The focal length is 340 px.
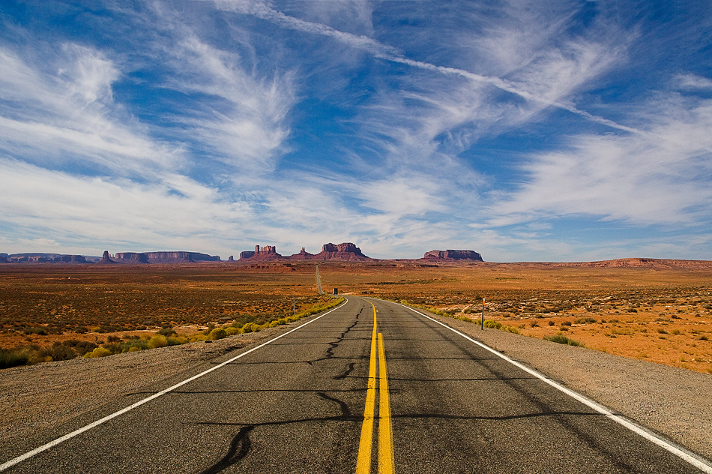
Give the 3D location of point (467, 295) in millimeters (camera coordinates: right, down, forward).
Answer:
(17349, 9171, 53000)

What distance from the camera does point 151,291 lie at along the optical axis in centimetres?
6775

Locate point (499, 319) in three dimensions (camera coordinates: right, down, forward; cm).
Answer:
(1093, 625, 2589)

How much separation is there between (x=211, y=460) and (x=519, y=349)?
8774 millimetres

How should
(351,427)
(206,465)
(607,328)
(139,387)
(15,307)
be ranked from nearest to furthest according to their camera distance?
(206,465) → (351,427) → (139,387) → (607,328) → (15,307)

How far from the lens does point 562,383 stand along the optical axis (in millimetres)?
6043

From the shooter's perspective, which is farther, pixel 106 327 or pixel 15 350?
pixel 106 327

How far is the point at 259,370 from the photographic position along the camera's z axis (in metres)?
7.18

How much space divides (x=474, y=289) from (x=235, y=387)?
233 feet

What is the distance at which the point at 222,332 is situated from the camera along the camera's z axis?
1324 centimetres

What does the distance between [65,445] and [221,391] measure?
7.08 ft

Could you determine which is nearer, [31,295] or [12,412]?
[12,412]

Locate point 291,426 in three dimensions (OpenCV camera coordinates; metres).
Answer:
(-0.78, 2.31, 4.15)

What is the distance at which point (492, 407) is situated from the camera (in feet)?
15.7

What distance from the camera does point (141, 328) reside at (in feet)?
80.7

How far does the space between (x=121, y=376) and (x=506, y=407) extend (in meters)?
7.17

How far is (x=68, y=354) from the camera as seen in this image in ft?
32.7

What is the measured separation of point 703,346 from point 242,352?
1722cm

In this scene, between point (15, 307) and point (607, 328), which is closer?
point (607, 328)

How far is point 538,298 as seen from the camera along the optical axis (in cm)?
4525

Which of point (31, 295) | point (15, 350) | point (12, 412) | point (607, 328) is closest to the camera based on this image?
point (12, 412)

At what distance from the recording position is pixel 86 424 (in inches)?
169

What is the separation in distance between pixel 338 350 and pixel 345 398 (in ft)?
13.9
